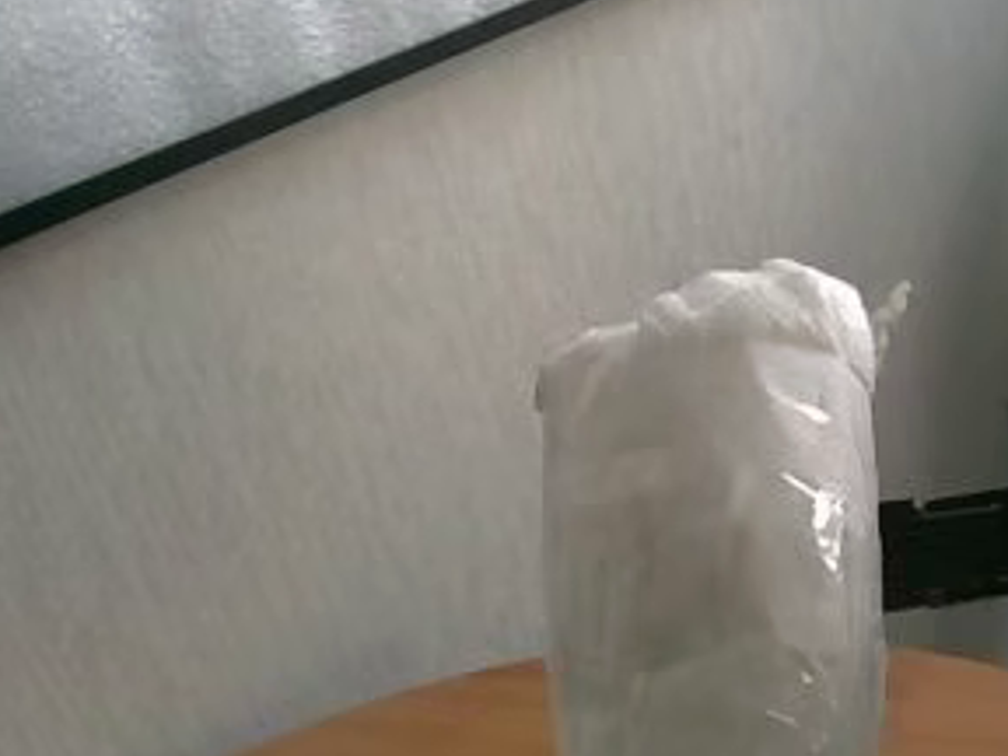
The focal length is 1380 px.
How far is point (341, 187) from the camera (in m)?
0.647
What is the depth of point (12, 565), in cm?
55.0
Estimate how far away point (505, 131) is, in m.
0.721
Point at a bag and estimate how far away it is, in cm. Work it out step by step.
Position in the image: (715, 680)
Endpoints: (555, 702), (880, 716)
Size in pixels = √((880 - 555)² + (716 - 702)²) = 325 px
Physical size ≈ 3.7 cm
Distance from the camera = focal length · physical size / size in pixels = 1380 · 3.7 / 325 = 15.7 cm
